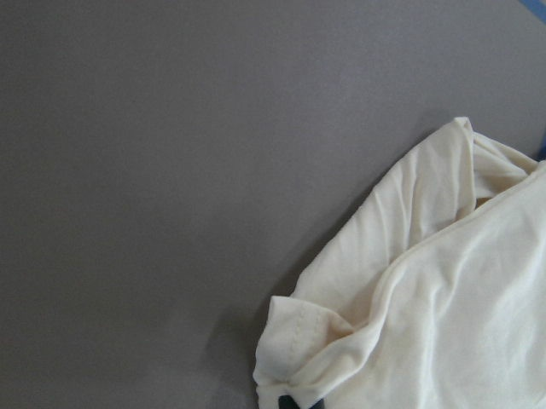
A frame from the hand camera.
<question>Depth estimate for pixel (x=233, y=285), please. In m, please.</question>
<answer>0.167 m or so.</answer>
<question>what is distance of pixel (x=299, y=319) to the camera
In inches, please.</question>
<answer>It's 6.5 in away.</answer>
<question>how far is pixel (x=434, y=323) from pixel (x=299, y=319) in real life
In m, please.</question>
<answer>Best guess: 0.083 m.</answer>
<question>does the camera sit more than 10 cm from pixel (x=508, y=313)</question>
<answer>yes</answer>
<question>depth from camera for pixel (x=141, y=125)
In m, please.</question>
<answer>Looks like 0.155 m.</answer>
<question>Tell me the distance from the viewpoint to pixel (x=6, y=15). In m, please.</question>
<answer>0.141 m, roughly.</answer>
